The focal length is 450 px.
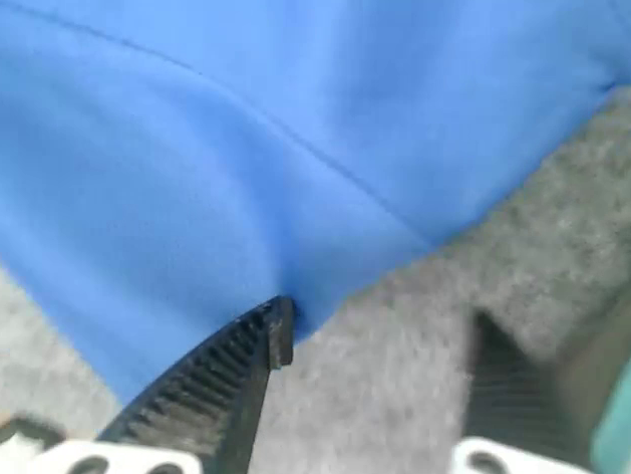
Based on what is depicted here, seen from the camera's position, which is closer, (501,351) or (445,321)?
(501,351)

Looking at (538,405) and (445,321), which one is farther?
(445,321)

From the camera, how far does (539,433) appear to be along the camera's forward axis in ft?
0.27

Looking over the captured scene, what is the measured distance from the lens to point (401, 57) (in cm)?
10.3

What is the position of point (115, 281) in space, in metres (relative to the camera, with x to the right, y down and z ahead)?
(-0.055, 0.012, 0.127)

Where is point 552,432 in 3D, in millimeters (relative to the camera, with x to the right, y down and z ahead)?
(43, 35, 81)

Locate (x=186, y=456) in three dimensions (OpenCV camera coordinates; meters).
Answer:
(-0.021, 0.036, 0.074)

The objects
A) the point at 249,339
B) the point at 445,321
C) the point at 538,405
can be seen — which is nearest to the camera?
the point at 538,405

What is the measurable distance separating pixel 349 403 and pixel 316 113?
0.09 m

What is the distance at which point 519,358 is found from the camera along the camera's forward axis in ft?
0.34

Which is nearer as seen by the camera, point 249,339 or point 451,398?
point 249,339

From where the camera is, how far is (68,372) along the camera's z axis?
145mm

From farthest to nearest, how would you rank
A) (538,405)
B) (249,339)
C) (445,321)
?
1. (445,321)
2. (249,339)
3. (538,405)

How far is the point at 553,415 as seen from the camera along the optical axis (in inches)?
3.35

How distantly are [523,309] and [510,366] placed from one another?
34 millimetres

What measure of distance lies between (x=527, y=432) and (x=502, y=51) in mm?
79

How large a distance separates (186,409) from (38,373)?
8.7 cm

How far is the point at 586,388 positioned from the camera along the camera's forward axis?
0.12m

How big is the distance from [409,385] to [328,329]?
33mm

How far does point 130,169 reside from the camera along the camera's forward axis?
0.379 ft

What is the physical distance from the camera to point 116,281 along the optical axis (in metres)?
0.13

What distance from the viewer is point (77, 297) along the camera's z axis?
129mm

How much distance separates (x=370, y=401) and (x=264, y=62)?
10.6 centimetres
